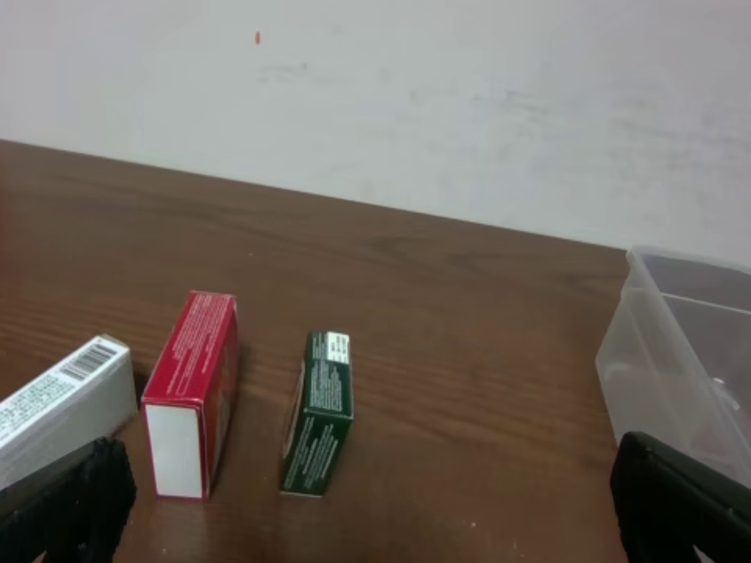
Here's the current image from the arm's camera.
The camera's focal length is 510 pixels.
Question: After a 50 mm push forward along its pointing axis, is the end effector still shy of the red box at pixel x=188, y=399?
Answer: yes

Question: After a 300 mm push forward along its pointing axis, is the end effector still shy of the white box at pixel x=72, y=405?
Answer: no

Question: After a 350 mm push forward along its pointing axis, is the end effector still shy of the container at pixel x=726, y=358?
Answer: no

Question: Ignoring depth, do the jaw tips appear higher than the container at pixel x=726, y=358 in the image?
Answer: No.

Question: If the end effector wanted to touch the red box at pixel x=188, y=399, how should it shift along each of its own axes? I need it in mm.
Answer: Measured from the fingertips in the tool frame, the red box at pixel x=188, y=399 lies 77 mm left, 75 mm down and 111 mm forward.

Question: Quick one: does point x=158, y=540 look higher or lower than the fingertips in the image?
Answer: In the image, point x=158, y=540 appears lower than the fingertips.

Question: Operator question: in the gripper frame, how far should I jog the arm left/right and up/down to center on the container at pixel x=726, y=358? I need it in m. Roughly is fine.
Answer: To center the container at pixel x=726, y=358 on the tool axis, the gripper moves 0.29 m right and 0.15 m down.

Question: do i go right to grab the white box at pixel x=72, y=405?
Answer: no

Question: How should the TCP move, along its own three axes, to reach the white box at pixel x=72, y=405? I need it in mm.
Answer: The fingertips will meet the white box at pixel x=72, y=405 after a gripper-frame move of 143 mm left, 93 mm down and 127 mm forward.

